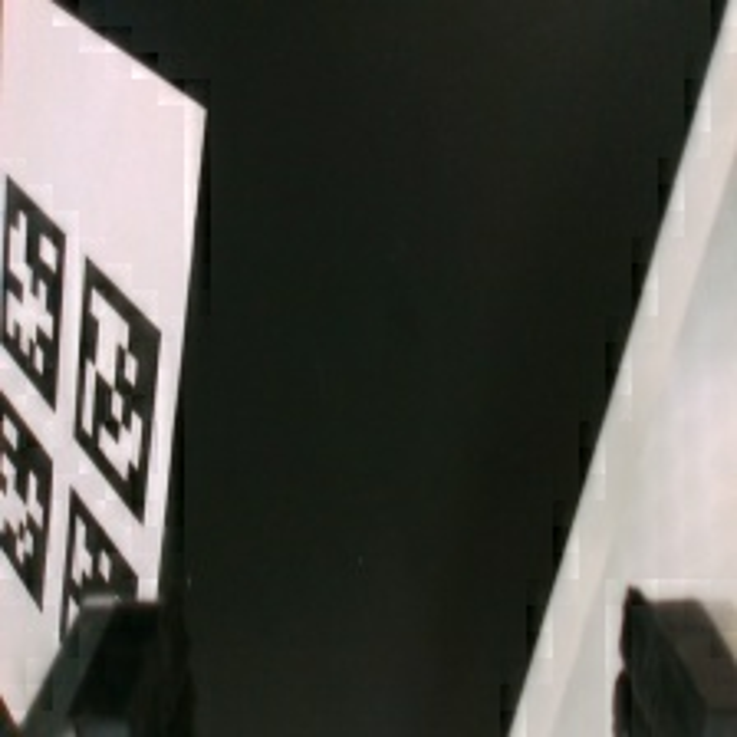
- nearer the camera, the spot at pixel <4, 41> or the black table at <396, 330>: black table at <396, 330>
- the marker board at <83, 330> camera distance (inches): 8.7
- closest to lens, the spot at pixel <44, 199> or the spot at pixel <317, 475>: spot at pixel <317, 475>
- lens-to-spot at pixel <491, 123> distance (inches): 5.0
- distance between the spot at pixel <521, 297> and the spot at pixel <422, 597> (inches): 2.2
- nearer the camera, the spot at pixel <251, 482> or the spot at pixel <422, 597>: spot at pixel <422, 597>
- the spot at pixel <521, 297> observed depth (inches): 5.0
